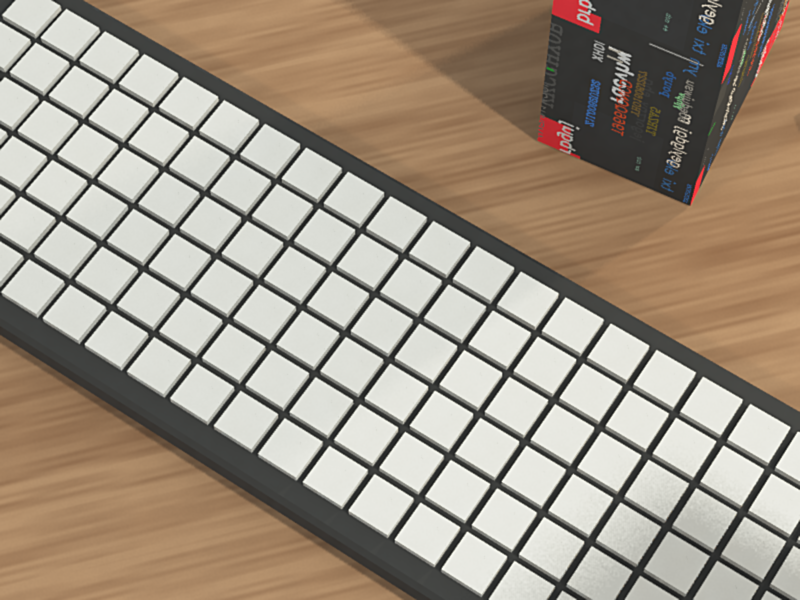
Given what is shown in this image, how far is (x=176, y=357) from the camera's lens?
0.71 meters

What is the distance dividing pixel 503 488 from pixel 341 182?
13.4 centimetres

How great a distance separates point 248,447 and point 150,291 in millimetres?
72

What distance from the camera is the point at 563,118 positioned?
0.75m

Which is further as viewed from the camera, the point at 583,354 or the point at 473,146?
the point at 473,146

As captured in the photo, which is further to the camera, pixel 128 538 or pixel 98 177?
pixel 98 177

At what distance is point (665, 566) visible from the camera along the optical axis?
67.7 centimetres

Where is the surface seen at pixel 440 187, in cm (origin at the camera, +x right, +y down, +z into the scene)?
(1.5, -4.3, 76.7)

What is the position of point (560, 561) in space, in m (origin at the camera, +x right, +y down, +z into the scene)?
(0.054, 0.088, 0.678)

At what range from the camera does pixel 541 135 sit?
771mm

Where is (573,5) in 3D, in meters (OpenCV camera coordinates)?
(0.060, -0.101, 0.690)

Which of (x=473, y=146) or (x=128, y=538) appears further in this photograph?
(x=473, y=146)

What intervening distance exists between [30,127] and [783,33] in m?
0.30

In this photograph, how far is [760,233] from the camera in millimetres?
758

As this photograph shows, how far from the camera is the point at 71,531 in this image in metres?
0.70

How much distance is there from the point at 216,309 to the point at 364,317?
54mm

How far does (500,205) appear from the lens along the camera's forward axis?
76.4 centimetres

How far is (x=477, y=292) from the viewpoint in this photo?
724 millimetres

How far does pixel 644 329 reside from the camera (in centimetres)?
72.1

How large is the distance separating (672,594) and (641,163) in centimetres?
17.0

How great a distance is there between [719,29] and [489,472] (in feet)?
0.56
